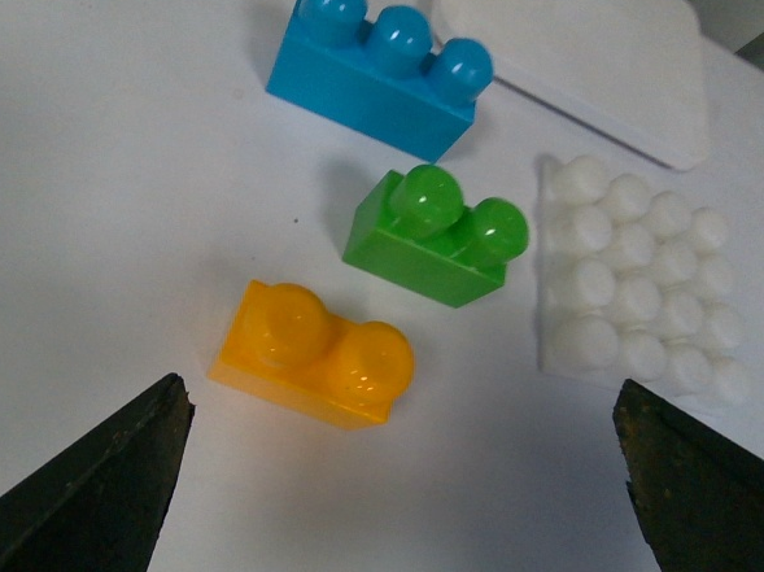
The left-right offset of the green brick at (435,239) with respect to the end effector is 2.6 cm right.
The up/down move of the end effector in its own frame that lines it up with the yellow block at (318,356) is 3.4 cm down.
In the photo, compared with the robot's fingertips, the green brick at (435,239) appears higher.
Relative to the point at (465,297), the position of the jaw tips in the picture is lower.
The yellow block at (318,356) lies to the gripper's left.
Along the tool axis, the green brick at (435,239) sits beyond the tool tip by 11.9 cm.
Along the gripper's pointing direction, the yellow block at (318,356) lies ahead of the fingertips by 5.9 cm.
